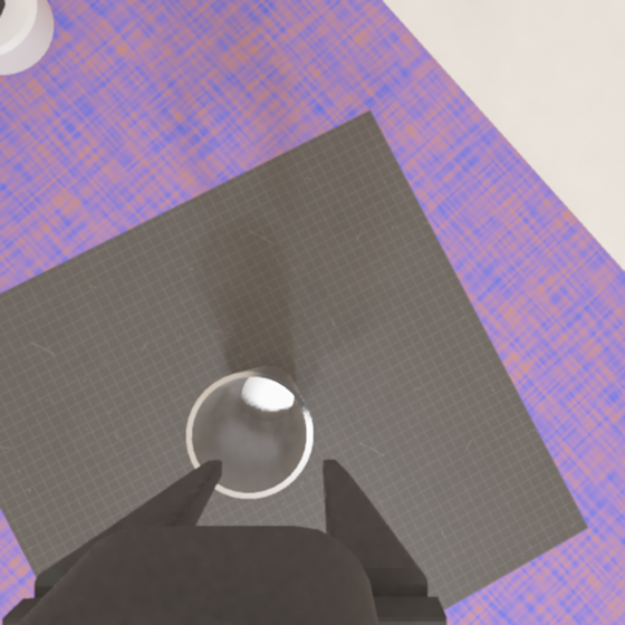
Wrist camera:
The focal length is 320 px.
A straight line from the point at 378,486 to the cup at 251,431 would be 12.6cm long.
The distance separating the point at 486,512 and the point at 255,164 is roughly 37.5cm.
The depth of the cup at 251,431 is 25.5cm.
